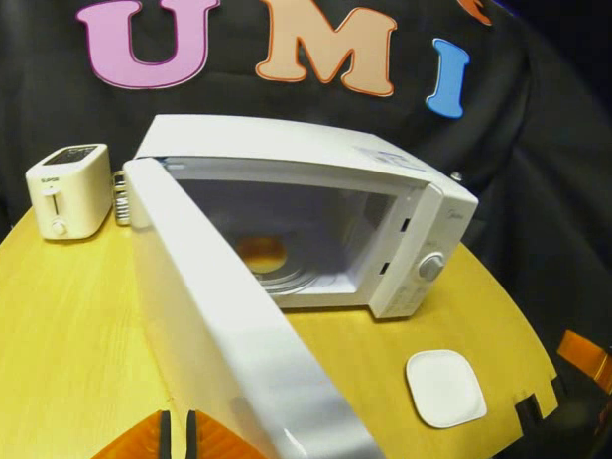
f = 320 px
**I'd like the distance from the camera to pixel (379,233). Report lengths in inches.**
~16.6 in

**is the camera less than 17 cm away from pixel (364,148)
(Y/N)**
N

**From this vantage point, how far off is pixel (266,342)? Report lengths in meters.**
~0.122 m

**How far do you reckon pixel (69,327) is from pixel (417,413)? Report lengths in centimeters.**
~48.7 cm

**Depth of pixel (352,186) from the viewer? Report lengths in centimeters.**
~34.4 cm

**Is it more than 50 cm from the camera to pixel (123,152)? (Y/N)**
Y

